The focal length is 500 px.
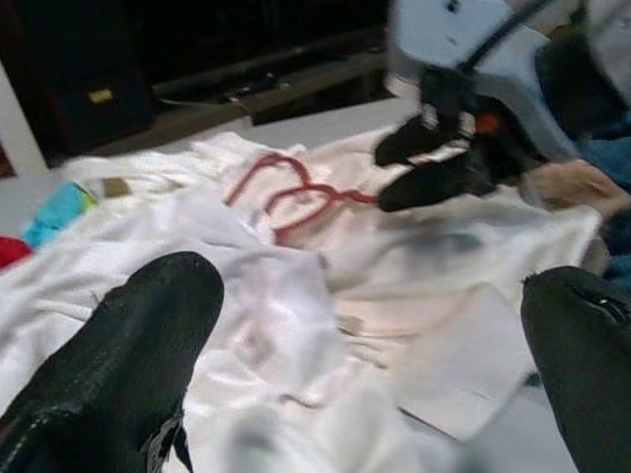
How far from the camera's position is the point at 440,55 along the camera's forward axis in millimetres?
207

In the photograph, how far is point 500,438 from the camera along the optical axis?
217mm

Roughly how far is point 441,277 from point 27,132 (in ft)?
3.81

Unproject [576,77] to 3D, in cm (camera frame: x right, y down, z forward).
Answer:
(11.4, -6.9, 21.5)

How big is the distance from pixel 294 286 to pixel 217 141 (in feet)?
1.48

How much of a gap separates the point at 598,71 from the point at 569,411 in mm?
178

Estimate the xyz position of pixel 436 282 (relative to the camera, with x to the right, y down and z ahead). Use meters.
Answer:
(0.070, 0.027, 0.285)

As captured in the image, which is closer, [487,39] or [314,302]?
[487,39]

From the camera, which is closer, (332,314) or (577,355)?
(577,355)

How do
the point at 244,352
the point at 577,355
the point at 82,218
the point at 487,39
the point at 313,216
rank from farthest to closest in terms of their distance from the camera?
the point at 82,218 > the point at 313,216 > the point at 244,352 > the point at 487,39 > the point at 577,355

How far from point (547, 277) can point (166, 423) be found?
0.07 meters

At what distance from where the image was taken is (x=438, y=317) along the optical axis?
0.26 metres

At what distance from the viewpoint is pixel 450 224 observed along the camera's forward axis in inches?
12.59

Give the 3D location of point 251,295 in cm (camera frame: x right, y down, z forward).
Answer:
(-3.4, 3.2, 26.9)

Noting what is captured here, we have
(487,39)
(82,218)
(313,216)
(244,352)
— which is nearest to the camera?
(487,39)

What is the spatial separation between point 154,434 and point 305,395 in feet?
0.53

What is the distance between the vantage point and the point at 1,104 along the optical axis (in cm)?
109.5

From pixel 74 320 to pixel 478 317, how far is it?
20.1 cm

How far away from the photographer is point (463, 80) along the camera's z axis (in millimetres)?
206

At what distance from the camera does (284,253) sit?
284 millimetres

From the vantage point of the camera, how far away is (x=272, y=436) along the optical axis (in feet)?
0.64

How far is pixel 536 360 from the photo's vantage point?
96mm
